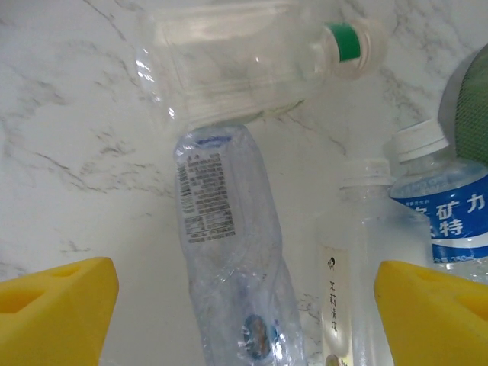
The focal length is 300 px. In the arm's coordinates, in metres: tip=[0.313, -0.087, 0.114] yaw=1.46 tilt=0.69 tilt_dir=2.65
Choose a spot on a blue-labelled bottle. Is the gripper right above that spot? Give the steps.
Blue-labelled bottle: pixel (443, 186)
Where the gripper would land: (213, 253)
Error right in the image ~ 0.139 m
Error up in the image ~ 0.039 m
Image right, in the arm's axes = (cos(yaw), sin(yaw)) = (cos(1.46), sin(1.46)) = (0.111, 0.994)
Image up, in the arm's axes = (-sin(yaw), cos(yaw)) = (-0.994, 0.111)
Move = error right * image right + error up * image up = 0.139 * (0.111, 0.994) + 0.039 * (-0.994, 0.111) = (-0.023, 0.142) m
Goal = tip + move = (0.313, -0.087) + (-0.023, 0.142) = (0.290, 0.055) m
Distance to move = sqrt((-0.023)**2 + 0.142**2) = 0.144 m
Lined up (within 0.02 m)? 0.144 >= 0.02, so no
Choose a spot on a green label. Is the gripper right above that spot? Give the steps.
Green label: pixel (345, 33)
Where the gripper would land: (213, 253)
Error right in the image ~ 0.079 m
Error up in the image ~ 0.133 m
Image right, in the arm's axes = (cos(yaw), sin(yaw)) = (cos(1.46), sin(1.46)) = (0.111, 0.994)
Image up, in the arm's axes = (-sin(yaw), cos(yaw)) = (-0.994, 0.111)
Move = error right * image right + error up * image up = 0.079 * (0.111, 0.994) + 0.133 * (-0.994, 0.111) = (-0.123, 0.093) m
Goal = tip + move = (0.313, -0.087) + (-0.123, 0.093) = (0.190, 0.006) m
Distance to move = sqrt((-0.123)**2 + 0.093**2) = 0.154 m
Lined up (within 0.02 m)? 0.154 >= 0.02, so no
